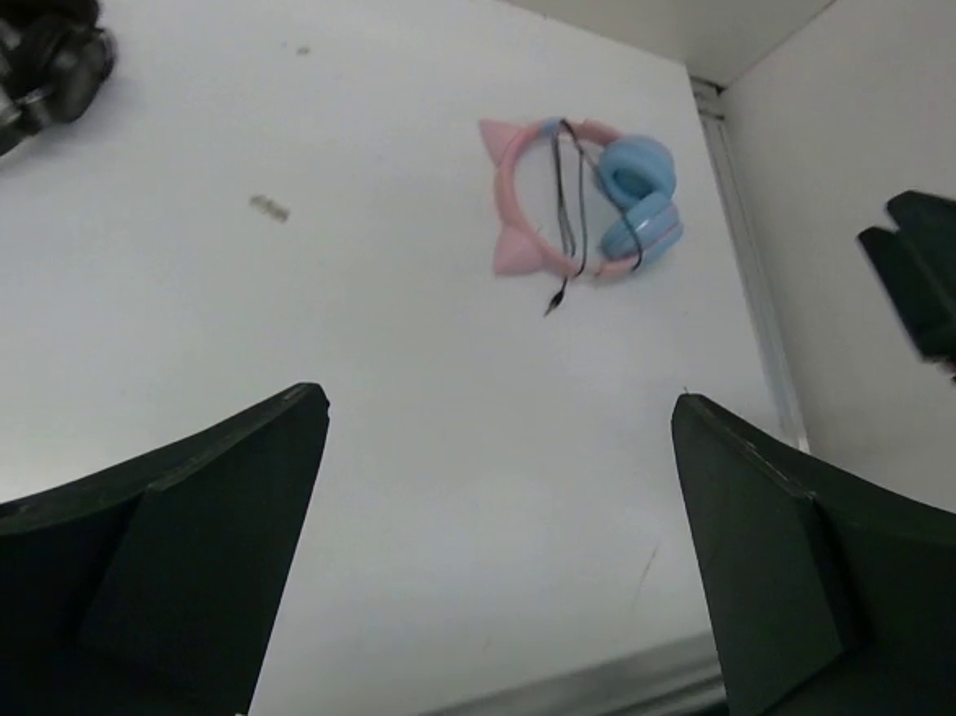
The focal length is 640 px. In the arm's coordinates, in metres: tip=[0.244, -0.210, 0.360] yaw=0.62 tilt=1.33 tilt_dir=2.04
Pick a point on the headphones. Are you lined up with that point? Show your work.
Headphones: at (59, 62)
Where the gripper would land if lowered straight down: (239, 531)
Offset right in the image ~ -0.166 m
Offset up in the image ~ 0.272 m
Image right, in the arm's axes = (cos(yaw), sin(yaw)) = (cos(0.62), sin(0.62)) = (0.814, 0.581)
Image up, in the arm's axes = (-sin(yaw), cos(yaw)) = (-0.581, 0.814)
Move = offset right * image right + offset up * image up = -0.166 * (0.814, 0.581) + 0.272 * (-0.581, 0.814) = (-0.293, 0.125) m
Goal = tip + move = (0.244, -0.210) + (-0.293, 0.125) = (-0.049, -0.085) m
Distance to move = sqrt((-0.293)**2 + 0.125**2) = 0.319 m
Lined up (within 0.02 m)? 0.319 >= 0.02, so no
